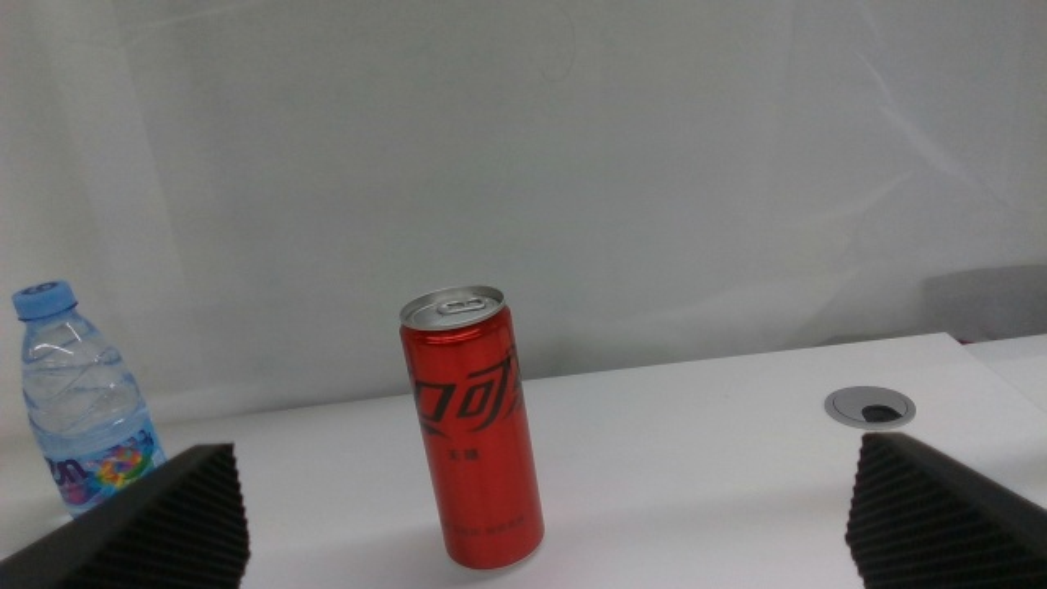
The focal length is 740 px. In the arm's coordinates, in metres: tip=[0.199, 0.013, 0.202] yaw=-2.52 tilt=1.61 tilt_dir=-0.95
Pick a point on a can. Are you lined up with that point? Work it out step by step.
Can: pixel (475, 426)
Spot straight below the gripper: below the image
Error right in the image ≈ -0.042 m
Error up in the image ≈ 0.220 m
Image right, in the arm's axes = (cos(yaw), sin(yaw)) = (cos(-2.52), sin(-2.52)) = (-0.813, -0.582)
Image up, in the arm's axes = (-sin(yaw), cos(yaw)) = (0.582, -0.813)
Move = error right × image right + error up × image up = -0.042 × (-0.813, -0.582) + 0.220 × (0.582, -0.813) = (0.162, -0.154) m
New position = tip + move = (0.199, 0.013) + (0.162, -0.154) = (0.361, -0.141) m
Length of the move = √(0.162² + (-0.154)²) = 0.224 m
Lined up (within 0.02 m)? 0.224 ≥ 0.02, so no
